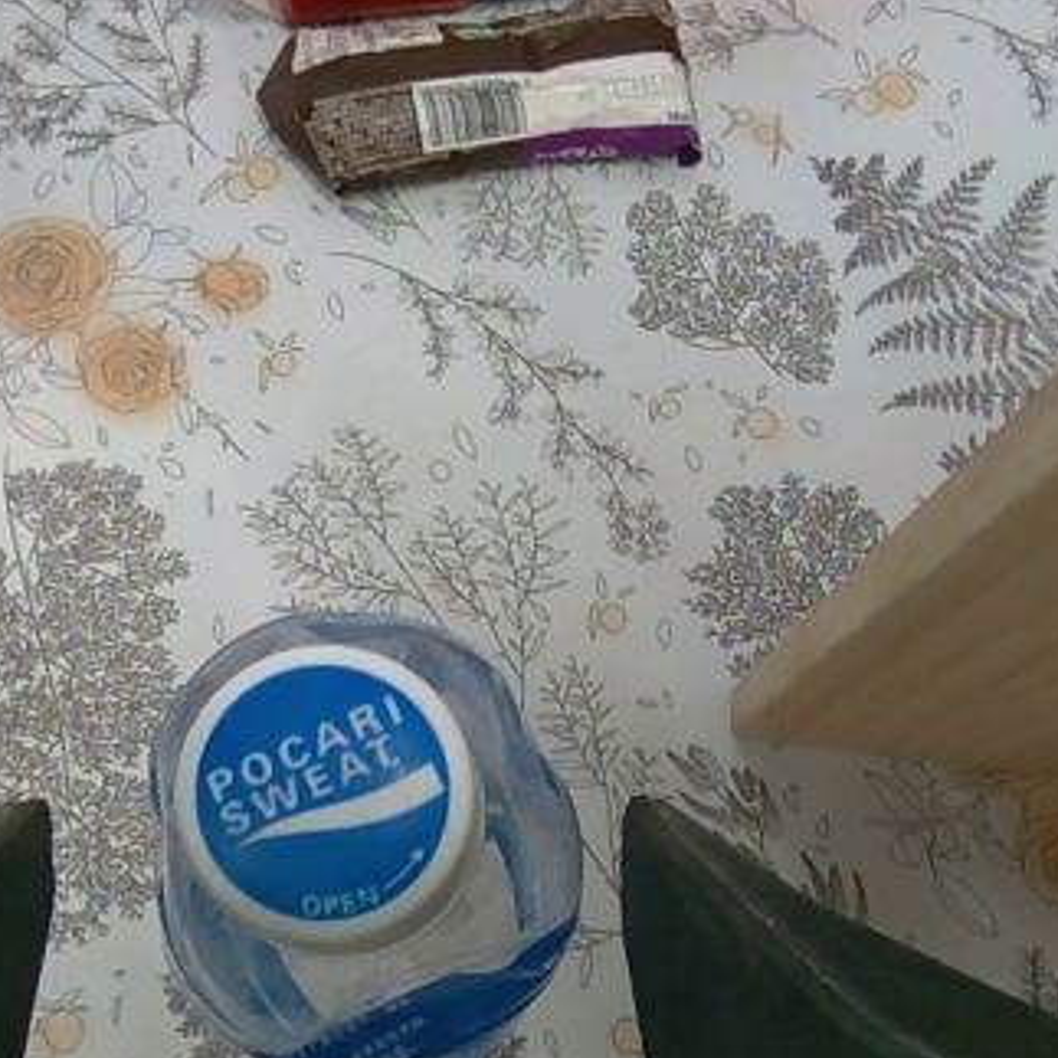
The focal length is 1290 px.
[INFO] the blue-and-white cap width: 2.8 centimeters
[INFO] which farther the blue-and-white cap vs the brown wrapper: The brown wrapper
